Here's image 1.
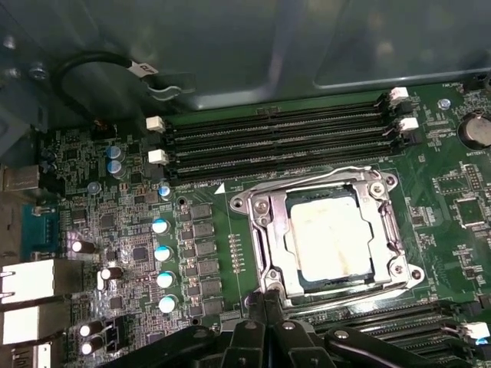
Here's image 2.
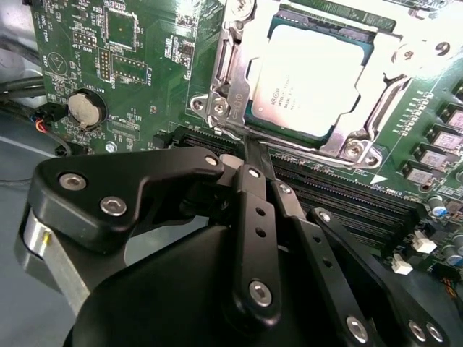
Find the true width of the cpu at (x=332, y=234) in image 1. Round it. Probably around 4 cm.
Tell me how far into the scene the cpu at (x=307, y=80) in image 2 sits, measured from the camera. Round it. Estimated at 12 cm.
